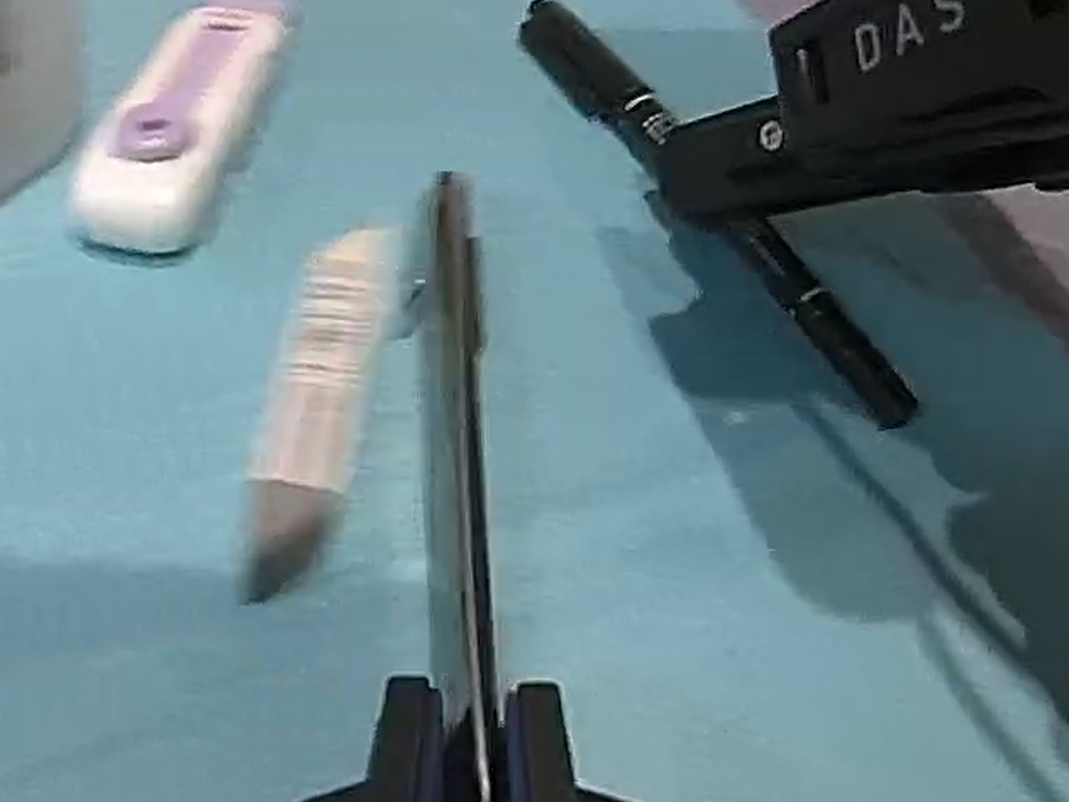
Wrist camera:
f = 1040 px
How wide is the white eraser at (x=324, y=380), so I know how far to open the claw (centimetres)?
About 1.5 centimetres, judging by the image.
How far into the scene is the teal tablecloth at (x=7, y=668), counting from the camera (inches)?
Roughly 4.9 inches.
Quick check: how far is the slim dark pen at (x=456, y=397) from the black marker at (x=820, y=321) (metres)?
Roughly 0.072 metres.
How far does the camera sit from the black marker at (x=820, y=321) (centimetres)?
18.4 centimetres.
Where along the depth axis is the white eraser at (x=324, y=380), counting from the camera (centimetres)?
Looks like 14.7 centimetres.
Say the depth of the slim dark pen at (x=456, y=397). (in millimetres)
That's 160 millimetres.
